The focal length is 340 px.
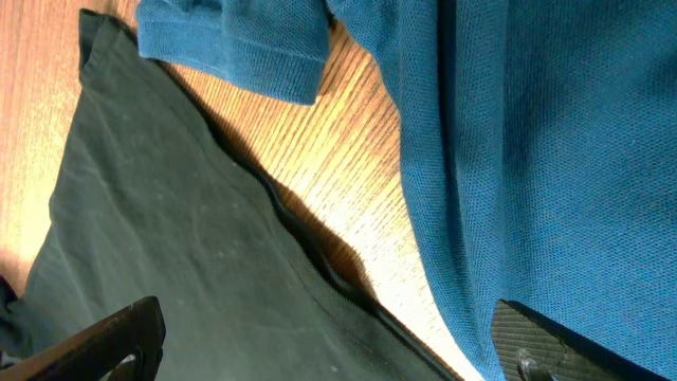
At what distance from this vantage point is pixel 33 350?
1.329 ft

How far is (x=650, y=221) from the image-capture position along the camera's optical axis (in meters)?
0.110

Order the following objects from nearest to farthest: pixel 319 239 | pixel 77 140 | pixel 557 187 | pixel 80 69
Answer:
pixel 557 187
pixel 319 239
pixel 80 69
pixel 77 140

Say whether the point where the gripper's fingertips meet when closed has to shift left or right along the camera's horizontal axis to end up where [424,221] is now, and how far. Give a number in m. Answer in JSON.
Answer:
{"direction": "right", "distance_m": 0.034}

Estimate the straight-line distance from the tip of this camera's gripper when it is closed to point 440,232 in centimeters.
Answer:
5.6

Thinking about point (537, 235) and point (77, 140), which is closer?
point (537, 235)

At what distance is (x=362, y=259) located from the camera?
166mm

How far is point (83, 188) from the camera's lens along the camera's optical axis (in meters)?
0.272

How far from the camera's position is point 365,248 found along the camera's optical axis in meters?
0.164

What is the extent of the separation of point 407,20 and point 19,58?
32.1 cm

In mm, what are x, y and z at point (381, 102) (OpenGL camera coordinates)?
(19, 37, -144)

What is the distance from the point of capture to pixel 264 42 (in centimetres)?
13.2

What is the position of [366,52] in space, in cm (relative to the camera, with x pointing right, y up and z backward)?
(1.3, 5.7, -14.2)

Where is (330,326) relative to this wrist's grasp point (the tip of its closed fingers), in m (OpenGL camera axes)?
(-0.002, -0.038, -0.086)

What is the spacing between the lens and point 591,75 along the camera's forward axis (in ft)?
0.349

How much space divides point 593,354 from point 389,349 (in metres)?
0.117

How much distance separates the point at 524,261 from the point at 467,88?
0.071 m

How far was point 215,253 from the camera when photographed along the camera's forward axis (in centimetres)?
21.4

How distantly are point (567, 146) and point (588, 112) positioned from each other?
0.039 ft

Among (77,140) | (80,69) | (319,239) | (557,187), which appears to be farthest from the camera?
(77,140)

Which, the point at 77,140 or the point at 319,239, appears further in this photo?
the point at 77,140

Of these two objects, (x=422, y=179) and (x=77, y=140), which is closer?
(x=422, y=179)

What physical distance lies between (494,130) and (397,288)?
0.086m

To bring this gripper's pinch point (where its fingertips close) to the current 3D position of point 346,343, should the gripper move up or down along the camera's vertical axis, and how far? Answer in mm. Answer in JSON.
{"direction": "down", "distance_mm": 46}

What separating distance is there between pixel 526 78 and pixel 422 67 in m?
0.036

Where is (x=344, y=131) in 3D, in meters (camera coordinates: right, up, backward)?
(0.004, 0.026, -0.155)

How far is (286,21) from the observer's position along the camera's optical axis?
12.8 cm
